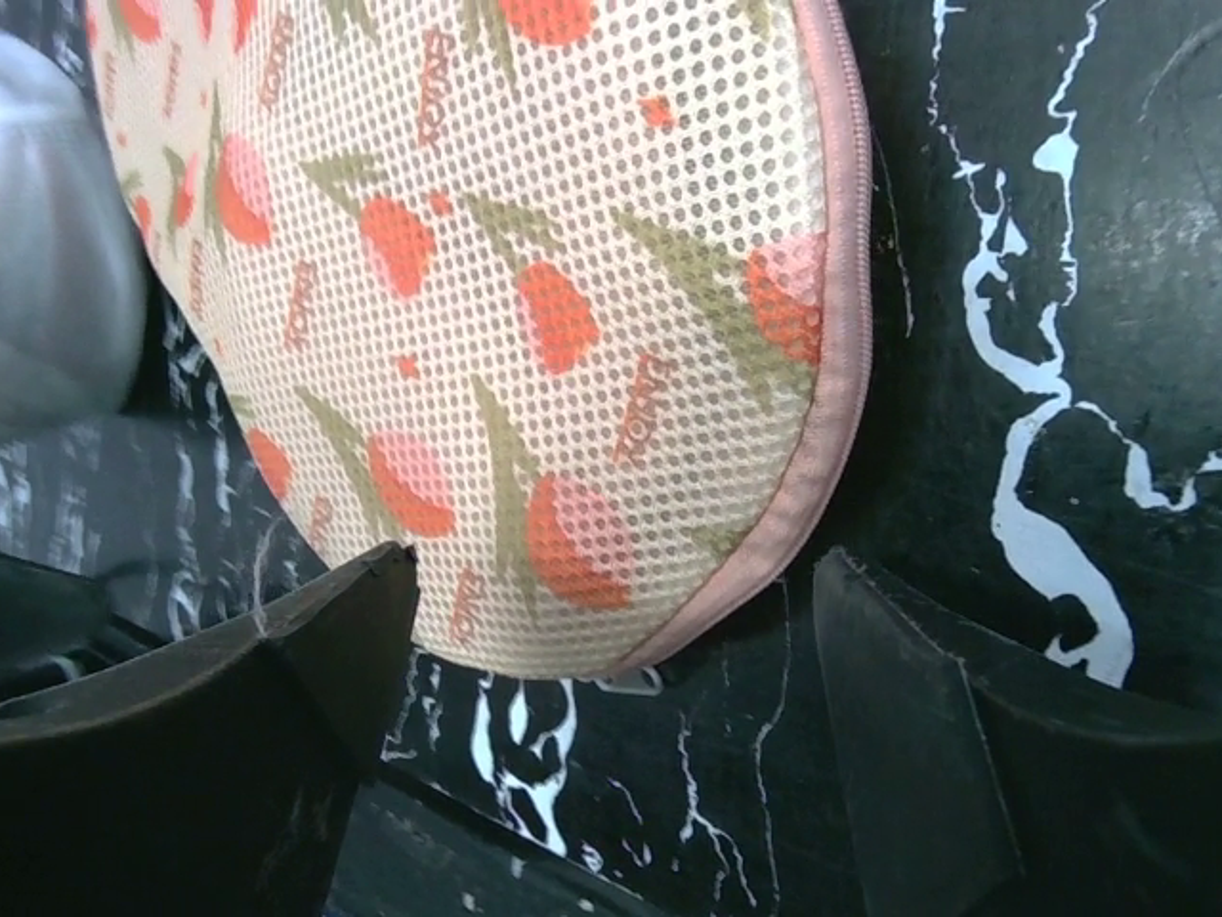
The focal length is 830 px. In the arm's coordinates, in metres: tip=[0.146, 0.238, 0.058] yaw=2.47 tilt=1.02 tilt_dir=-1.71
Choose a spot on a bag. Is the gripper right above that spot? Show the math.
Bag: at (512, 201)
Going straight down, the gripper lands at: (654, 555)
Offset right in the picture ~ -0.023 m
Offset up in the picture ~ 0.067 m
Picture right, in the arm's axes = (cos(yaw), sin(yaw)) = (cos(2.47), sin(2.47)) = (-0.783, 0.622)
Picture up, in the arm's axes = (-sin(yaw), cos(yaw)) = (-0.622, -0.783)
Move = offset right * picture right + offset up * picture up = -0.023 * (-0.783, 0.622) + 0.067 * (-0.622, -0.783) = (-0.024, -0.067) m
Target = tip + move = (0.146, 0.238) + (-0.024, -0.067) = (0.122, 0.171) m
Distance to move = sqrt((-0.024)**2 + (-0.067)**2) = 0.071 m
Lined up (within 0.02 m)? 0.071 >= 0.02, so no
